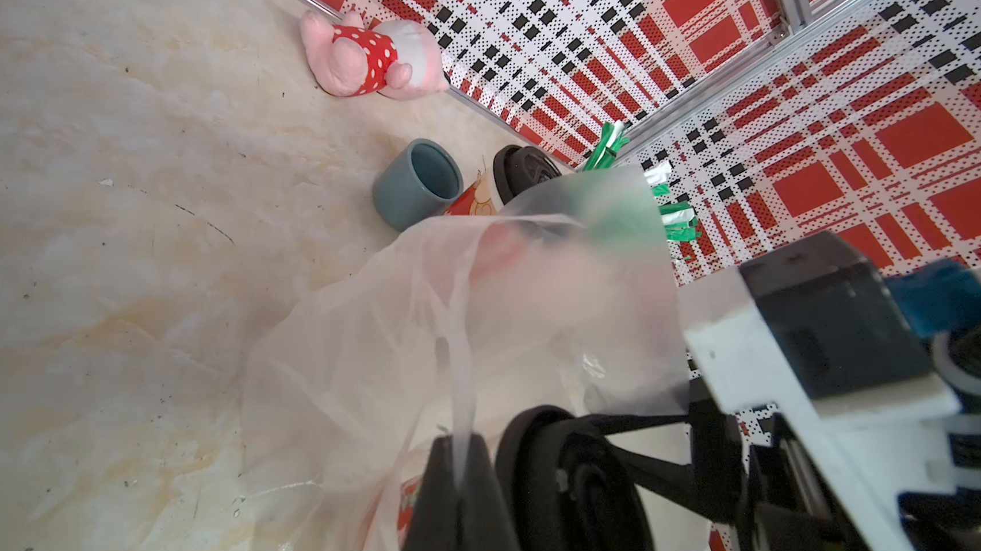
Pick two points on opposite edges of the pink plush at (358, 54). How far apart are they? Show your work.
Actual size ≈ 16.4 cm
Opposite edges: (306, 51), (441, 59)
Size in the image = √((441 - 306)² + (59 - 51)²) = 135 px
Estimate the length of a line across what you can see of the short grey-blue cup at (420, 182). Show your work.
Actual size ≈ 9.9 cm
Opposite edges: (384, 219), (449, 154)
Size in the image = √((449 - 384)² + (219 - 154)²) = 92 px
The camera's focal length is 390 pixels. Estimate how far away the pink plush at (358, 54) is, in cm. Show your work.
Distance from the camera = focal length · actual size / size in the image = 390 · 16.4 / 135 = 47.4 cm
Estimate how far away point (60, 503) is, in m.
0.195
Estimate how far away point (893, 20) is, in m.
0.606
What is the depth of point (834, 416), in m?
0.092
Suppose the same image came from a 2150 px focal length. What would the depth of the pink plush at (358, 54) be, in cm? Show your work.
Distance from the camera = focal length · actual size / size in the image = 2150 · 16.4 / 135 = 261.2 cm
